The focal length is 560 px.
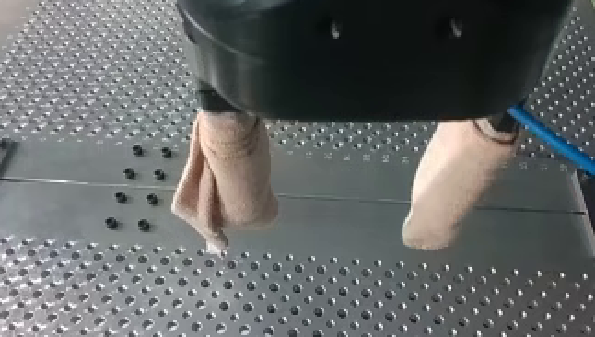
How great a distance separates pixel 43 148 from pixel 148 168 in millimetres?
116

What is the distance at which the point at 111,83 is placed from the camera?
65.2cm

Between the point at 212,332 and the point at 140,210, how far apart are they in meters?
0.146

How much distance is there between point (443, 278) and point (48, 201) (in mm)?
377

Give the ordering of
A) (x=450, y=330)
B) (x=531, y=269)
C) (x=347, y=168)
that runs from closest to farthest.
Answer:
(x=450, y=330) < (x=531, y=269) < (x=347, y=168)

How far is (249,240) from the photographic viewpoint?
514 mm

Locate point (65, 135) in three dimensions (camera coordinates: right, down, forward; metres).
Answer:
(-0.245, -0.035, 0.602)

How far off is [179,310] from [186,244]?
6.5 cm

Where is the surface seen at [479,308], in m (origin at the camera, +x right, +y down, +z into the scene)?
(0.154, 0.118, 0.469)

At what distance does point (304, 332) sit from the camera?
457 millimetres

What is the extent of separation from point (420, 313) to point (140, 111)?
0.368 m

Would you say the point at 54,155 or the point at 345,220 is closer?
the point at 345,220

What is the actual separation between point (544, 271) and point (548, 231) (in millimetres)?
45

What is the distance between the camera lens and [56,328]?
0.464 m

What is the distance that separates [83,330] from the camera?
463 millimetres

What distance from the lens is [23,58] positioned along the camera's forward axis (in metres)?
0.682

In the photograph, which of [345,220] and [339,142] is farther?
[339,142]

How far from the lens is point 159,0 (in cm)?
75.5

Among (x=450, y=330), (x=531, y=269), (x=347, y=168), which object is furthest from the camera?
(x=347, y=168)

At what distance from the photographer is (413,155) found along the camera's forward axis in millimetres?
577

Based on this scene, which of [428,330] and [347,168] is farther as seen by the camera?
[347,168]

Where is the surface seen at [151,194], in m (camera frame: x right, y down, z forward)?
(-0.141, 0.025, 0.549)

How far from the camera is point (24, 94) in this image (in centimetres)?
64.1
